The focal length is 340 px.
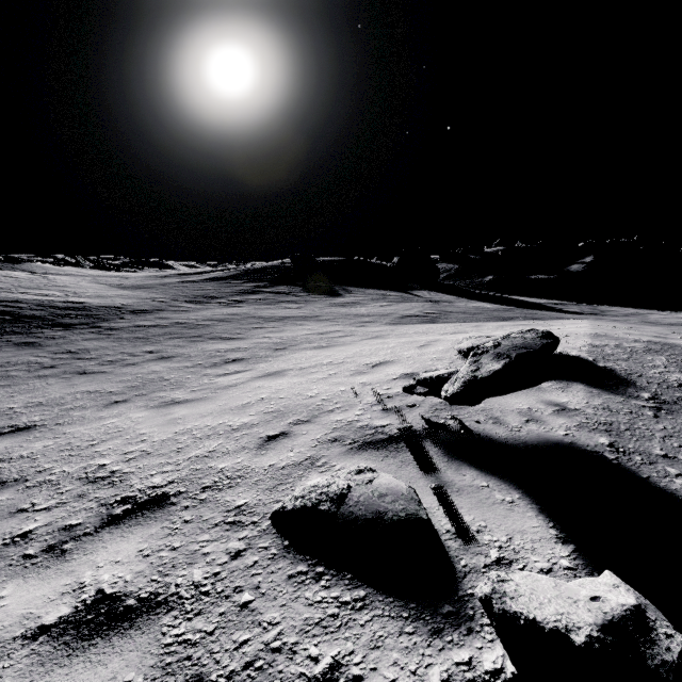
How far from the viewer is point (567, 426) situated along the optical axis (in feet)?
9.87

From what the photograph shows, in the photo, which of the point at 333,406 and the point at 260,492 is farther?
the point at 333,406

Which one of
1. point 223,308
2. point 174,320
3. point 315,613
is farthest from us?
point 223,308

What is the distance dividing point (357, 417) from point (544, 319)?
13.0 meters

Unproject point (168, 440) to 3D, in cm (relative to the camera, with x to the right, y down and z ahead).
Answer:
(-209, 121, 415)

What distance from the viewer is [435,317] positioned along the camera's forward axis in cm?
1413

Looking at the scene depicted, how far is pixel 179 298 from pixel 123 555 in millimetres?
19694

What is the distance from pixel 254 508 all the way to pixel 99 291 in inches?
971

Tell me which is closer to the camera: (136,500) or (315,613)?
(315,613)

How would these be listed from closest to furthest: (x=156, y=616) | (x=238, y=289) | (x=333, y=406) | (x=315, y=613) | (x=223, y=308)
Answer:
(x=315, y=613) < (x=156, y=616) < (x=333, y=406) < (x=223, y=308) < (x=238, y=289)

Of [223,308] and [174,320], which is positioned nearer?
[174,320]

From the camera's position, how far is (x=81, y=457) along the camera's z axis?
4074 mm

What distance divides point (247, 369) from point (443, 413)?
5.16m

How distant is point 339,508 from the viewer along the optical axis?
2260 mm

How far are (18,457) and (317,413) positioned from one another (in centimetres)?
390

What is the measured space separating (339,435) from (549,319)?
1355 cm

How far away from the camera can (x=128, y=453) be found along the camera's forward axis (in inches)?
156

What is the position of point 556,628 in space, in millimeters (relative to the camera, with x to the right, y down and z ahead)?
(793, 1056, 1254)

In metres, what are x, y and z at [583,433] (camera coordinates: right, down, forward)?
(2.06, 0.78, 2.89)

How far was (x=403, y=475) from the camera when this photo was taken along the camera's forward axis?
2695mm

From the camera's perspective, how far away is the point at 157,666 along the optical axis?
1.56 meters

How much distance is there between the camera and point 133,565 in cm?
221

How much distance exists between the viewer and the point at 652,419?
310 centimetres
